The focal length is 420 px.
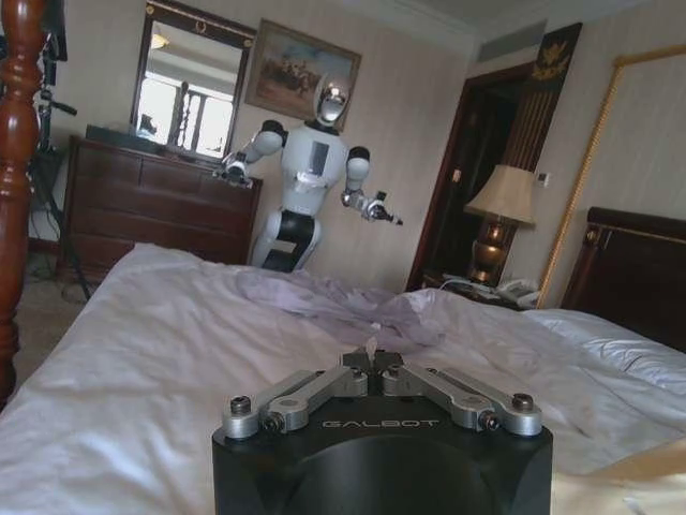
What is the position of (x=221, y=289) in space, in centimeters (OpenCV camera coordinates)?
(-36.6, 7.8, 124.7)

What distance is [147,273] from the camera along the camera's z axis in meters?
1.183

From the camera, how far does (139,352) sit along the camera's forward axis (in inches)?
29.68

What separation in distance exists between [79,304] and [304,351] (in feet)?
6.485

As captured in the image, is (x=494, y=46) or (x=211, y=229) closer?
(x=211, y=229)

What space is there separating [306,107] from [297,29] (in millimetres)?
561

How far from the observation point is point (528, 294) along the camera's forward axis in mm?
2311

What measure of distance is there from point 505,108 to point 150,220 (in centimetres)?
290.1

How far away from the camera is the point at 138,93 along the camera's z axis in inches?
114.22

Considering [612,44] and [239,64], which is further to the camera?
[239,64]

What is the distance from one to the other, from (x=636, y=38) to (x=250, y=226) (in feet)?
8.200

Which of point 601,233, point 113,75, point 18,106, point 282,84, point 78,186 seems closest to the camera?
point 18,106

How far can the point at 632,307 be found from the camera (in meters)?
1.914

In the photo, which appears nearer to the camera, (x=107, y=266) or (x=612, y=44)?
(x=612, y=44)

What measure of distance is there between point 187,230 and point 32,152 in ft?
6.417

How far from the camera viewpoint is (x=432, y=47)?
11.503 feet

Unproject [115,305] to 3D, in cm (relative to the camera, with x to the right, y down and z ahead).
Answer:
(-51.3, 9.5, 93.6)

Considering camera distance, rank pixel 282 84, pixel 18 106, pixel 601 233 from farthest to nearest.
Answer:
pixel 282 84
pixel 601 233
pixel 18 106

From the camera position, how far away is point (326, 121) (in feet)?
5.922

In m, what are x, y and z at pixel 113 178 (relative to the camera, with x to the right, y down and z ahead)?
(-1.445, -0.522, 2.610)

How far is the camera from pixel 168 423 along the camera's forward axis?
1.893 feet

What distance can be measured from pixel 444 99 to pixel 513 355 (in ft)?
9.782

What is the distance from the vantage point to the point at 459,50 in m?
3.577
